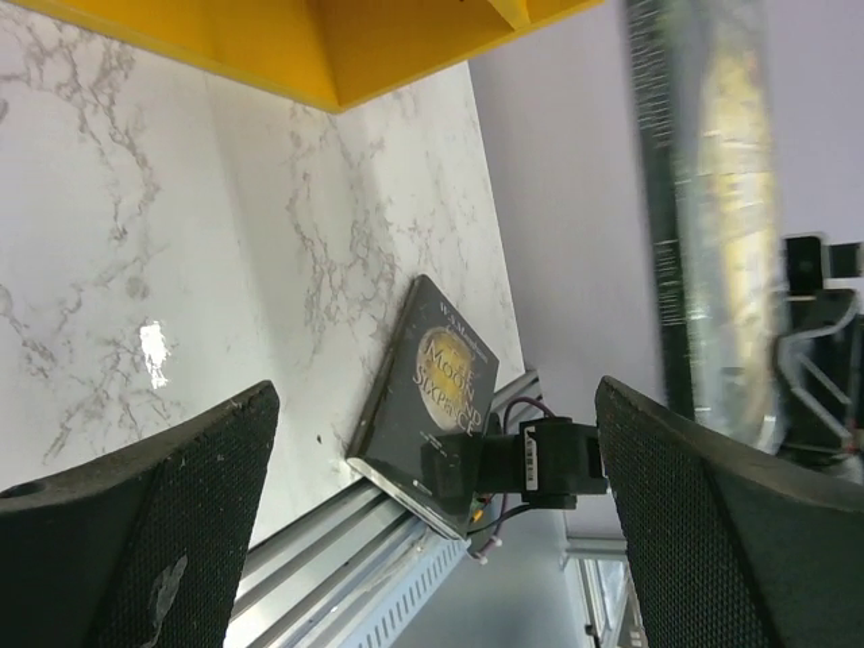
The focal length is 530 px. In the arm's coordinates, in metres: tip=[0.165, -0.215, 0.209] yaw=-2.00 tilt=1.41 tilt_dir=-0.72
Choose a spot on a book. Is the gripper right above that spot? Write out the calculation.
Book: at (421, 428)
Where the gripper would land: (57, 444)
Gap right in the image ≈ 0.284 m
Gap up in the image ≈ 0.047 m
Image right, in the arm's axes = (cos(yaw), sin(yaw)) = (cos(-2.00), sin(-2.00)) = (-0.416, -0.909)
Image up, in the arm's axes = (-sin(yaw), cos(yaw)) = (0.909, -0.416)
Move = gap right × image right + gap up × image up = 0.284 × (-0.416, -0.909) + 0.047 × (0.909, -0.416) = (-0.075, -0.278) m
Target = tip + move = (0.165, -0.215) + (-0.075, -0.278) = (0.090, -0.493) m
Length of the move = √((-0.075)² + (-0.278)²) = 0.288 m
Lined up (within 0.02 m)? 0.288 ≥ 0.02, so no
